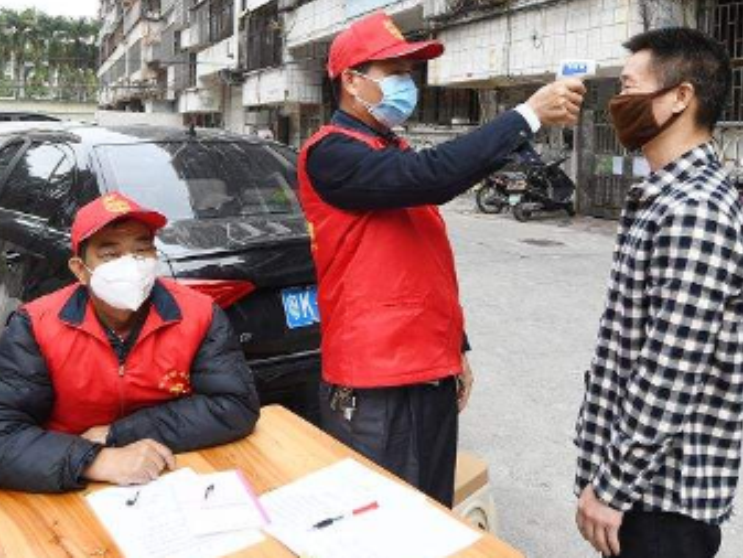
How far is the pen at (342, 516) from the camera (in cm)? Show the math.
Opposite edges: (312, 527), (378, 503)
Physical size parallel to the image plane ≈ 14.4 cm
Apparent size = √((378 − 312)² + (527 − 503)²) = 70 px
Focal length ≈ 800 px
Distance from the camera = focal length × physical size ÷ apparent size = 800 × 14.4 ÷ 70 = 164.6 cm
